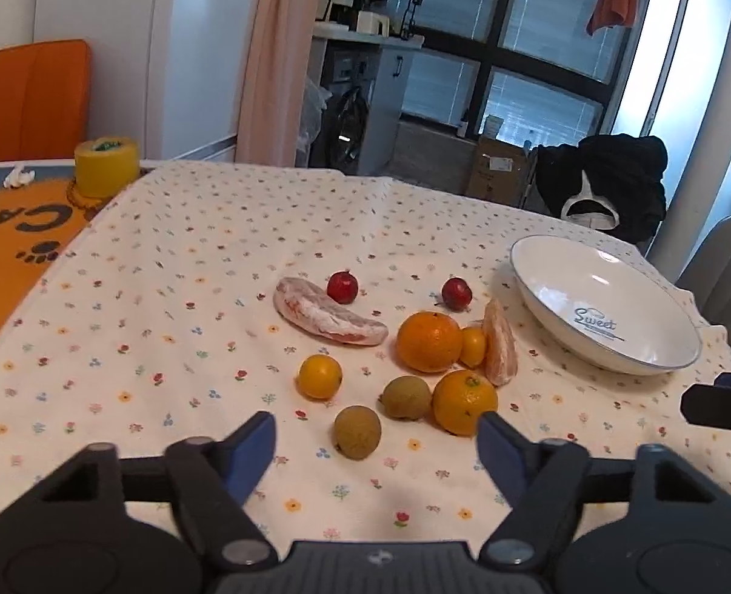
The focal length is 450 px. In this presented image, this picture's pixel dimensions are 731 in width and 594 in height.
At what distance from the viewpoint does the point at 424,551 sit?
5.8cm

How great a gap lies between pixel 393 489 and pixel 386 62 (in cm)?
233.6

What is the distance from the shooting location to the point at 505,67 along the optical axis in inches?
98.30

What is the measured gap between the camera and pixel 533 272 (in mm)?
418

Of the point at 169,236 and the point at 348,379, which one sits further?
the point at 169,236

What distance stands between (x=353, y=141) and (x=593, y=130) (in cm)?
160.1

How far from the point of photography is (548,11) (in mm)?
2230

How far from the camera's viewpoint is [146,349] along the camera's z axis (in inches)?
10.09

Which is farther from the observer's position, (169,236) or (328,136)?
(328,136)

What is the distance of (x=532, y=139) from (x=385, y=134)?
0.975 metres

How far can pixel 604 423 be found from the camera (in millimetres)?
284

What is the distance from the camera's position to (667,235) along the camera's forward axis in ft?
4.009

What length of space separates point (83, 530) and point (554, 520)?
7.8cm

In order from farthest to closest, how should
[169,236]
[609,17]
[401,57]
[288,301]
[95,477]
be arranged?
1. [401,57]
2. [609,17]
3. [169,236]
4. [288,301]
5. [95,477]

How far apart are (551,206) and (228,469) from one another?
4.375ft

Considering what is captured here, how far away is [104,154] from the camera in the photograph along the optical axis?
41.9 cm

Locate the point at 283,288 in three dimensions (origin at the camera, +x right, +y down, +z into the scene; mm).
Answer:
(-58, -6, 319)

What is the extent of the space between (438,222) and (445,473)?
32.6 centimetres

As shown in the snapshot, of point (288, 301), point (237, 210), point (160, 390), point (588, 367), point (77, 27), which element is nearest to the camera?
point (160, 390)

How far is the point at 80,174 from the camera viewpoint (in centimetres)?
42.1

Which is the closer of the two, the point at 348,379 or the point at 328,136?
the point at 348,379

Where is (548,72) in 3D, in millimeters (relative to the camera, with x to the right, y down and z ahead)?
(1131, -1421, 2415)

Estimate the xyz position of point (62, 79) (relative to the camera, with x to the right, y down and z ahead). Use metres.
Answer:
(-0.692, -0.499, 0.766)
